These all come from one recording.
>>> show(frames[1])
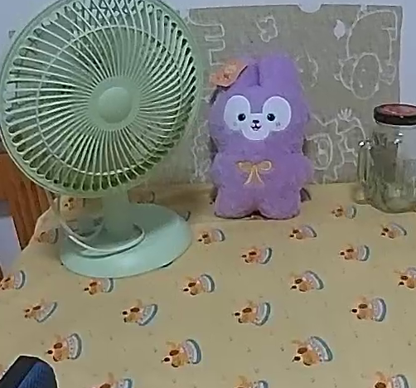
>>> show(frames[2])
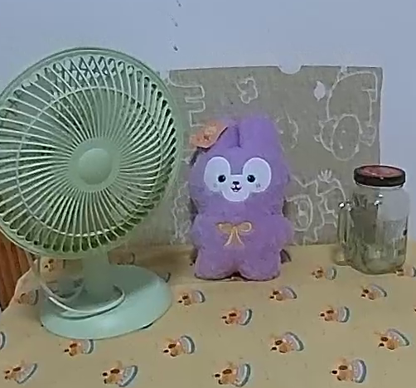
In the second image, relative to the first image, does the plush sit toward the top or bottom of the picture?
bottom
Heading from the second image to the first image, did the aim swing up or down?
down
